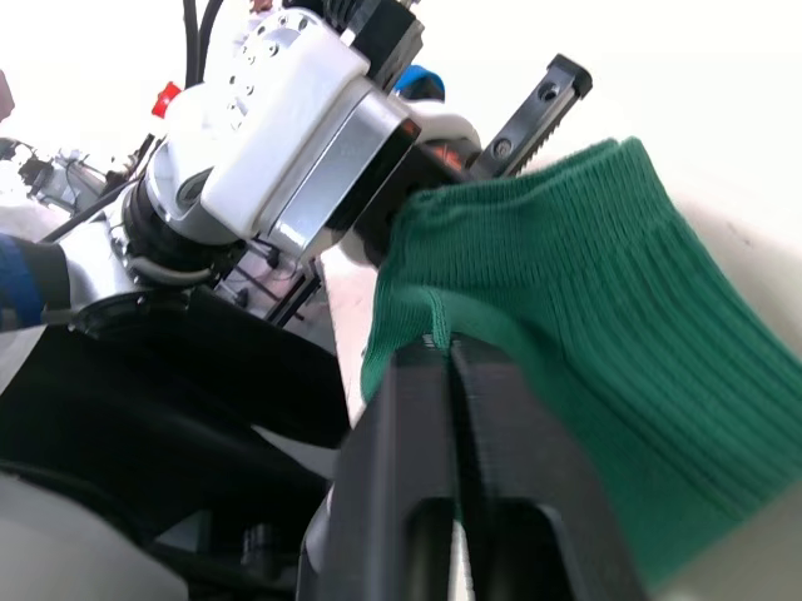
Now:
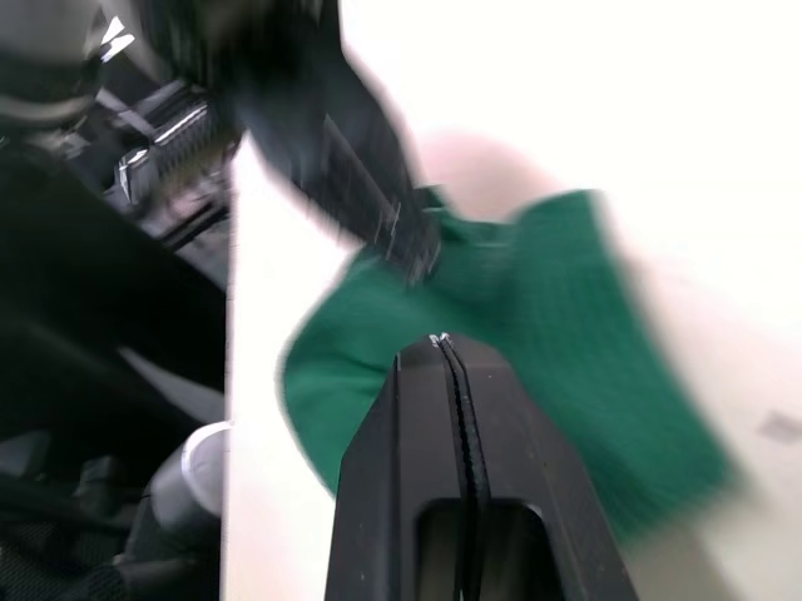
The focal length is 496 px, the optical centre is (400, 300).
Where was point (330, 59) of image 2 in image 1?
moved
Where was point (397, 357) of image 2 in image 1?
on the gripper
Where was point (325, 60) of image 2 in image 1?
moved
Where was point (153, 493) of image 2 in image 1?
[307, 550]
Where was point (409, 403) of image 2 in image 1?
on the gripper
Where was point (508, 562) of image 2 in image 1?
on the gripper
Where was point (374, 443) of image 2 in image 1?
on the gripper
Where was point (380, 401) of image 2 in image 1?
on the gripper
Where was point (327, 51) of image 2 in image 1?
moved
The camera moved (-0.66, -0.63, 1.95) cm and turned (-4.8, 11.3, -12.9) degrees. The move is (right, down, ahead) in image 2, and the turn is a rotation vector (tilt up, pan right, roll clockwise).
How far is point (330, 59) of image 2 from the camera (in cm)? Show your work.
In image 1: it moved, so can't triangulate
Estimated depth ≈ 12.3 cm
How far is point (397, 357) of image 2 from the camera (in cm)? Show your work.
In image 1: it moves with the camera, so can't triangulate
Estimated depth ≈ 8.2 cm
